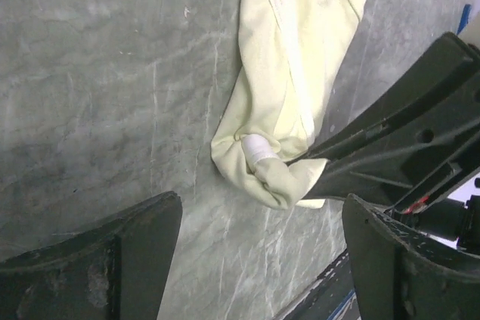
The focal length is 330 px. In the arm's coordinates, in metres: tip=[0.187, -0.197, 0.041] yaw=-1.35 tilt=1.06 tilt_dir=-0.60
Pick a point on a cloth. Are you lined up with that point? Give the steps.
Cloth: at (301, 11)
Going straight down, the gripper lands at: (210, 183)
Offset right in the image ≈ 0.060 m
Offset up in the image ≈ 0.090 m
Image right, in the arm's axes = (cos(yaw), sin(yaw)) = (cos(-1.35), sin(-1.35)) = (0.219, -0.976)
Image up, in the arm's axes = (-sin(yaw), cos(yaw)) = (0.976, 0.219)
Move = offset right × image right + offset up × image up = 0.060 × (0.219, -0.976) + 0.090 × (0.976, 0.219) = (0.101, -0.039) m
Goal = tip + move = (0.187, -0.197) + (0.101, -0.039) = (0.288, -0.236) m
Length of the move = √(0.101² + (-0.039)²) = 0.108 m
Lined up (within 0.02 m)? 0.108 ≥ 0.02, so no
